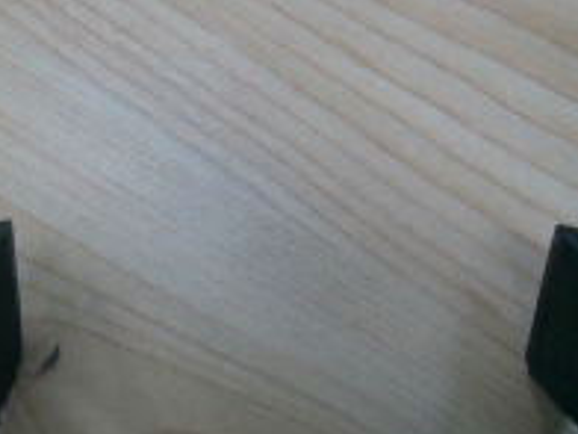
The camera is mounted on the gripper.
(1) Quick check: how far is point (x=443, y=270) from point (x=361, y=246) (centimetres)? Return JSON.
Solution: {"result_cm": 1.4}
(2) Looking at this photo, what's the depth of point (x=299, y=193) (centimetres)? Return JSON.
Solution: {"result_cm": 11.6}
(3) quick q: point (x=455, y=323) under 20 centimeters from the cam? Return JSON.
Solution: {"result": true}
(4) How far off is point (x=92, y=293) from whoever took this picture (centimetres)? Return JSON.
Solution: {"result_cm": 10.3}
(5) From the viewpoint of this shot, is point (x=131, y=258) under 20 centimeters away? Return JSON.
Solution: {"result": true}
(6) What depth does the camera see point (x=302, y=163) at (centimetres)? Return JSON.
Solution: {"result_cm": 11.9}
(7) Estimate the camera's range to point (x=361, y=246). In centimetres, please. Return JSON.
Solution: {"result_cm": 11.2}
(8) Range to point (x=443, y=270) (centimetres)? Return JSON.
Solution: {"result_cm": 11.2}
